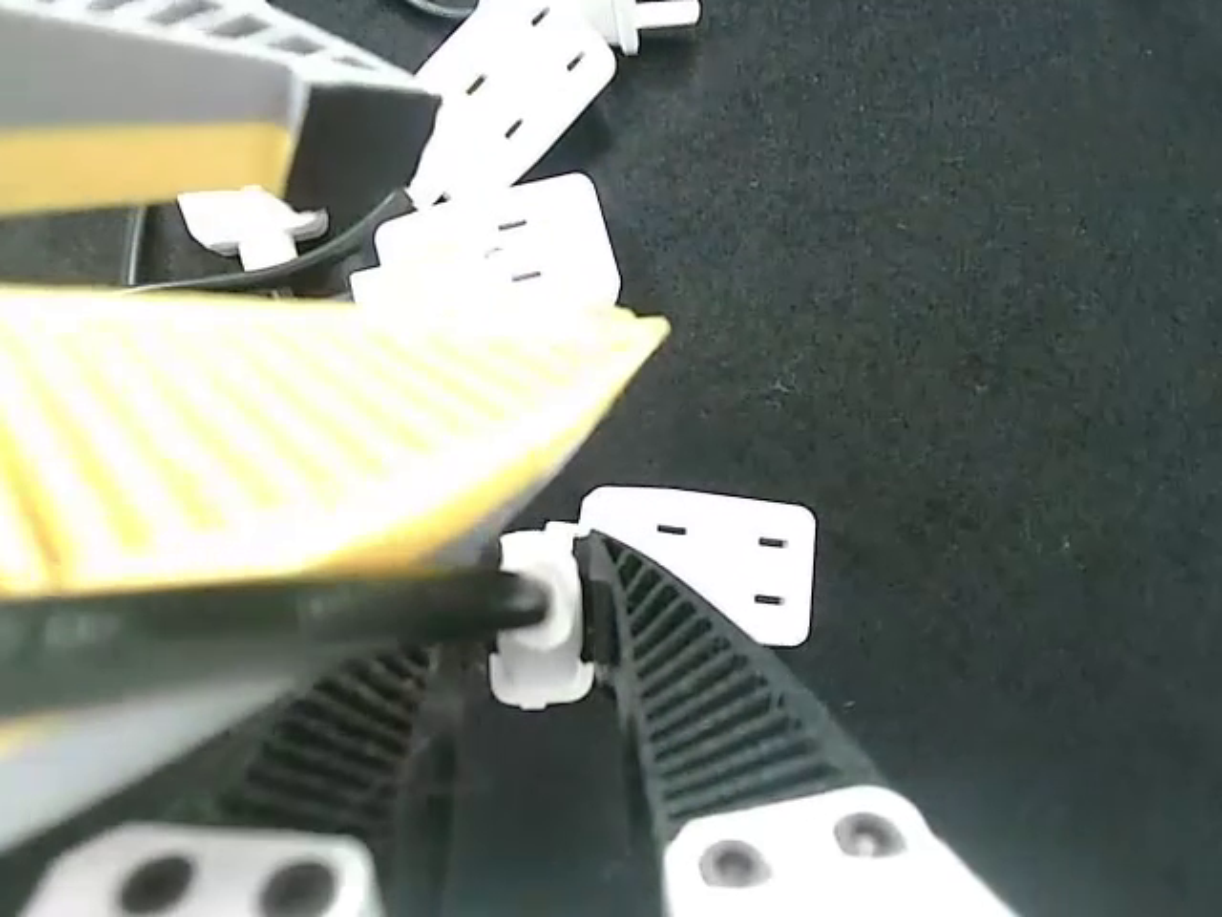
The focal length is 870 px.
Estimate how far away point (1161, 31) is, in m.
0.228
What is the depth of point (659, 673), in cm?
10.1
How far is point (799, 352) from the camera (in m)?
0.205
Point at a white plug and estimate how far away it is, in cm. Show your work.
Location: (249, 224)
Opposite edges: (193, 235), (326, 219)
Apparent size = sqrt((326 - 193)^2 + (235 - 219)^2) = 134 px
Real size: about 2.8 cm
Distance = focal length * real size / apparent size = 870 * 2.8 / 134 = 18.2 cm
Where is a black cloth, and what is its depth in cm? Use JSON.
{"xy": [919, 228], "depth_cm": 21.3}
